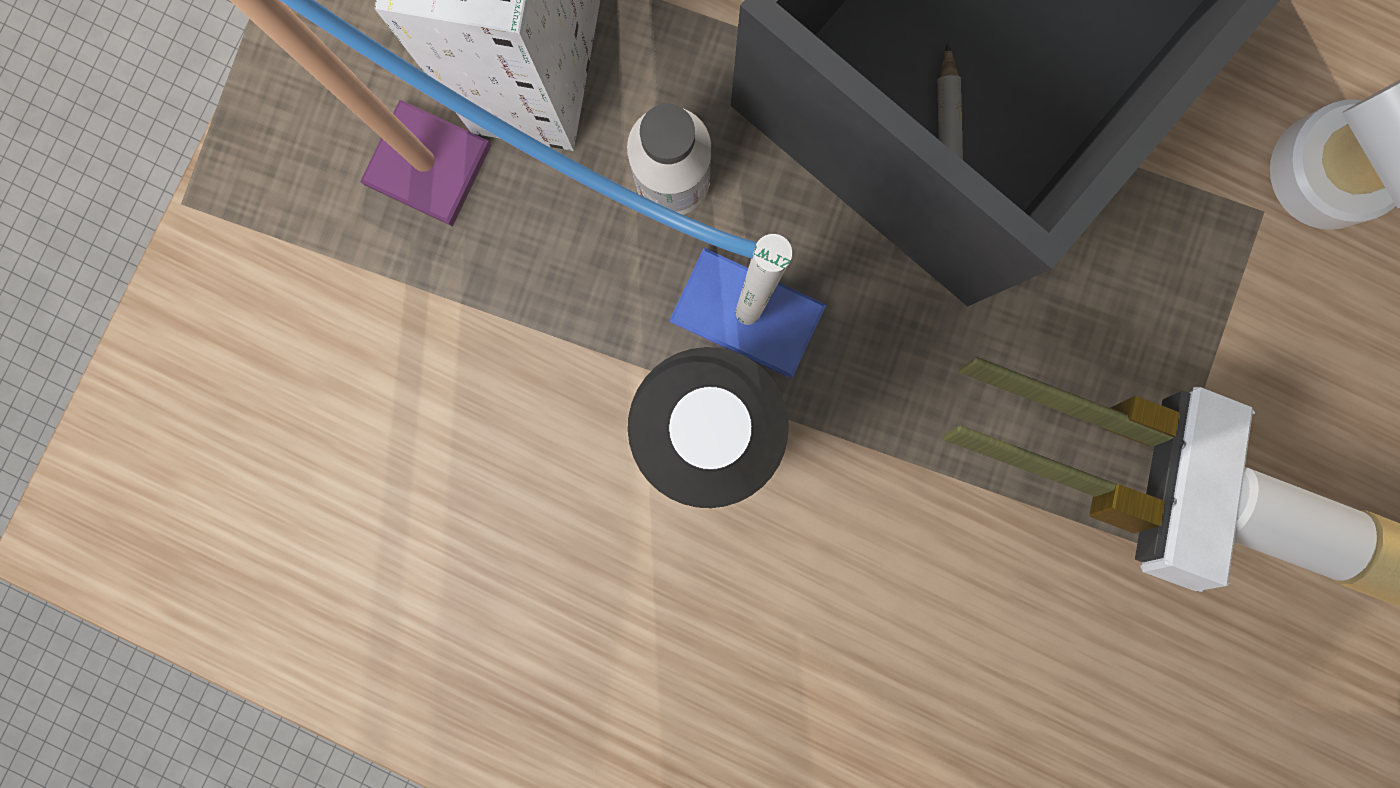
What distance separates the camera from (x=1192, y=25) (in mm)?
658

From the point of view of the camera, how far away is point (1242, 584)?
2.302 ft

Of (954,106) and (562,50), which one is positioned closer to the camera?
(562,50)

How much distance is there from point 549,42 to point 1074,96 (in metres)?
0.348

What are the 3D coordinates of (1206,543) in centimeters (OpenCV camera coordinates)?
(27.1, 8.0, 59.0)

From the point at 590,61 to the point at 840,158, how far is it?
188 millimetres

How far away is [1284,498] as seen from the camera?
0.600 meters

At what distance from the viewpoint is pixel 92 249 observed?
165.8 centimetres

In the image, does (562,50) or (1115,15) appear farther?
(1115,15)

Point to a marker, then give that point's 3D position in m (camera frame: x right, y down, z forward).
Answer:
[950,105], at (0.158, -0.182, 0.693)

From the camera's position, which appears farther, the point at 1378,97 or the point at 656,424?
the point at 1378,97

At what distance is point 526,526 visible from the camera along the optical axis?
70.3 centimetres

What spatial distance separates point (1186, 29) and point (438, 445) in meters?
0.530

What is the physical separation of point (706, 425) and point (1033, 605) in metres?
0.385

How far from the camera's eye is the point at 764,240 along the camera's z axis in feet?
1.489

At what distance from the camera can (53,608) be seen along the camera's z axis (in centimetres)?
164.2

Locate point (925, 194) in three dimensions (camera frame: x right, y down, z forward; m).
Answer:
(0.119, -0.105, 0.580)

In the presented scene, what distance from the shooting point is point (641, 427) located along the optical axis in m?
0.501
